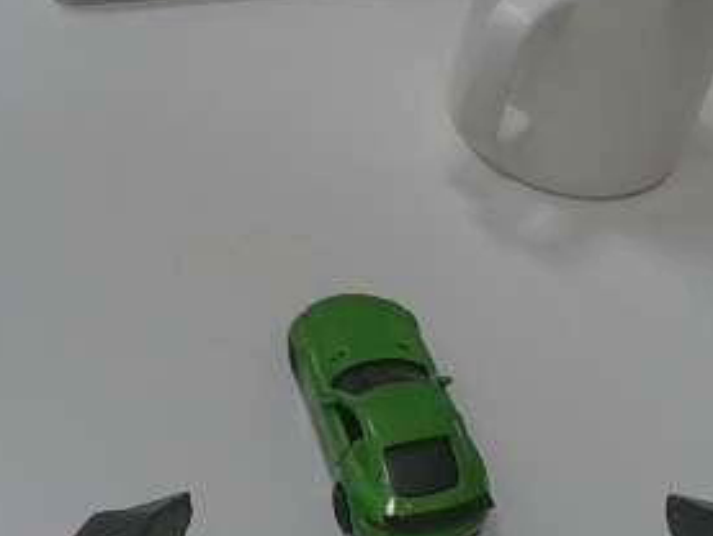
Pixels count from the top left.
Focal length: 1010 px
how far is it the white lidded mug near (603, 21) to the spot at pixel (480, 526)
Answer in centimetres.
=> 16.1
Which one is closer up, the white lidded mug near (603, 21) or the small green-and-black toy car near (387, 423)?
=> small green-and-black toy car
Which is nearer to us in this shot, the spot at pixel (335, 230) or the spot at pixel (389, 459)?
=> spot at pixel (389, 459)
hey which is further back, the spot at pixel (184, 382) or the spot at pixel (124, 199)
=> spot at pixel (124, 199)
